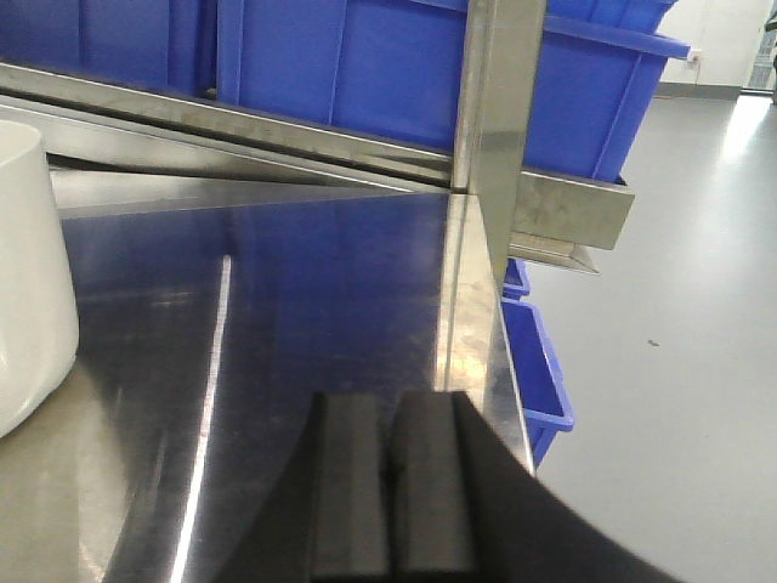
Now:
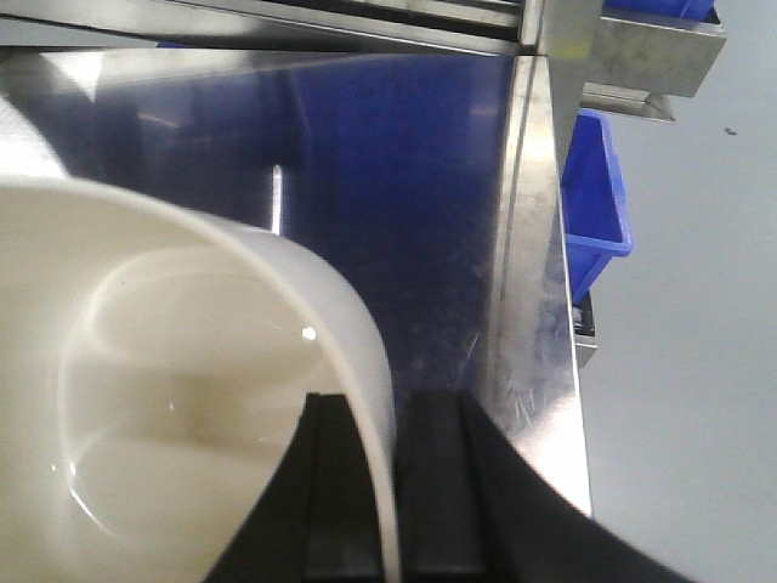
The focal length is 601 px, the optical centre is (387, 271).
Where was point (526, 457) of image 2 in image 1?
hidden
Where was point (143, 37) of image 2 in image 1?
[98, 165]
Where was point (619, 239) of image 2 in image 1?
[561, 414]
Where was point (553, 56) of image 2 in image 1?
[482, 193]
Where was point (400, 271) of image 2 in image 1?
[335, 338]
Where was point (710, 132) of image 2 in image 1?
[634, 341]
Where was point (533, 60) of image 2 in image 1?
[465, 197]
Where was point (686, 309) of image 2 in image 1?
[636, 510]
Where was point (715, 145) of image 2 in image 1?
[640, 352]
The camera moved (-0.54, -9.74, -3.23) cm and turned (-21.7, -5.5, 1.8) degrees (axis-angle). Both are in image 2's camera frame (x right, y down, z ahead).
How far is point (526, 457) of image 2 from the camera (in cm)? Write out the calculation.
In image 1: hidden, so can't triangulate
Estimated depth ≈ 30.6 cm
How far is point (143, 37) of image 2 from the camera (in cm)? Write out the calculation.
In image 1: (98, 165)
Lens distortion: small
Without the rotation = (98, 165) rotated by (21.7, 5.5, -1.8) degrees = (123, -79)
Parallax in y = -79 - 37 = -116 px
Pixels from centre = -79 - 271 = -350 px
Depth = (focal length · move down - pixels from centre · move ahead) / parallax = (601 · (-9.74) - (-350) · (-3.23)) / (-116) = (-5853.74 - 1130.5) / (-116) = -6984.24 / (-116) = 60.2 cm
